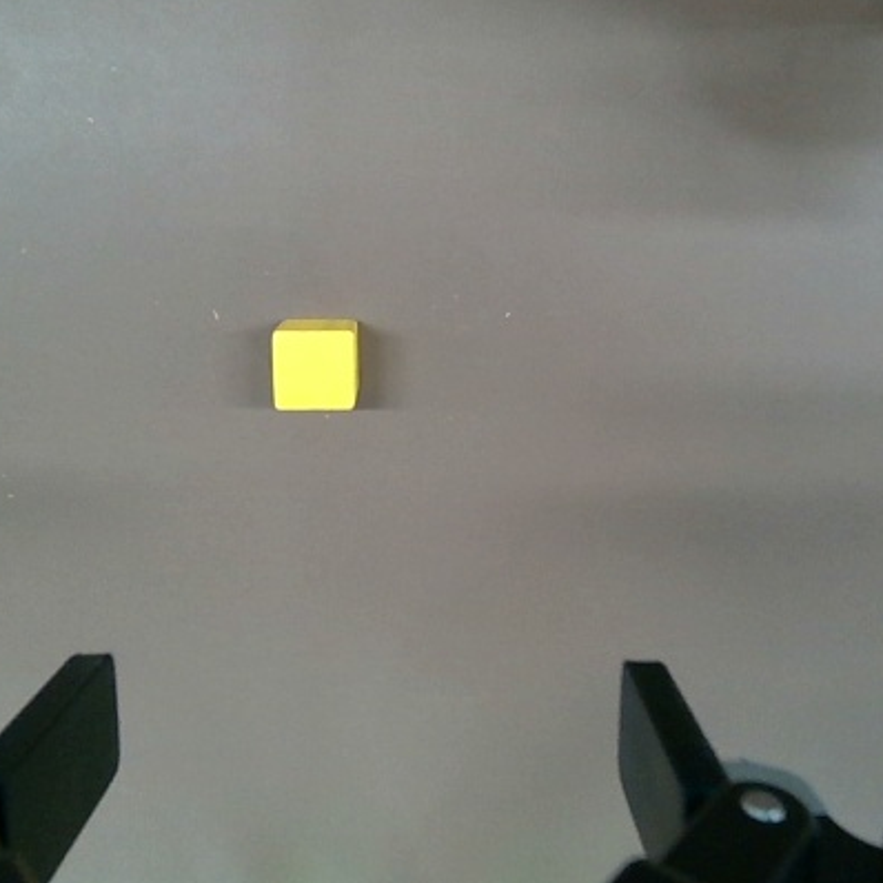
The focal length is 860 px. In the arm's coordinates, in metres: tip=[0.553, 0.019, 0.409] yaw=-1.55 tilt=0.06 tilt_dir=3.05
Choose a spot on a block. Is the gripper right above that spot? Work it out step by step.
Block: at (313, 369)
Where the gripper would land: (415, 350)
Error right in the image ≈ -0.060 m
Error up in the image ≈ -0.003 m
Image right, in the arm's axes = (cos(yaw), sin(yaw)) = (cos(-1.55), sin(-1.55)) = (0.021, -1.000)
Image up, in the arm's axes = (-sin(yaw), cos(yaw)) = (1.000, 0.021)
Move = error right × image right + error up × image up = -0.060 × (0.021, -1.000) + (-0.003) × (1.000, 0.021) = (-0.004, 0.060) m
Target = tip + move = (0.553, 0.019) + (-0.004, 0.060) = (0.549, 0.079) m
Distance to move = √((-0.004)² + 0.060²) = 0.060 m
Lined up (within 0.02 m)? 0.060 ≥ 0.02, so no
